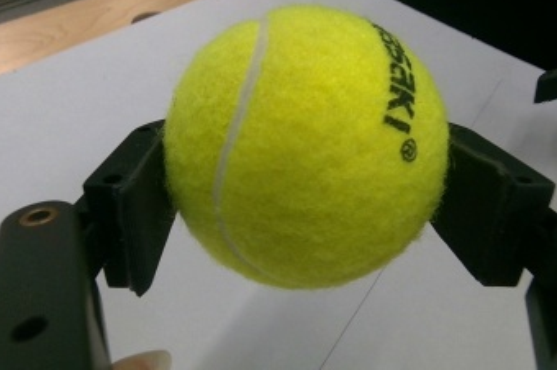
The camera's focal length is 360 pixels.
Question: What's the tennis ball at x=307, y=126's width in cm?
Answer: Approximately 6.4 cm.

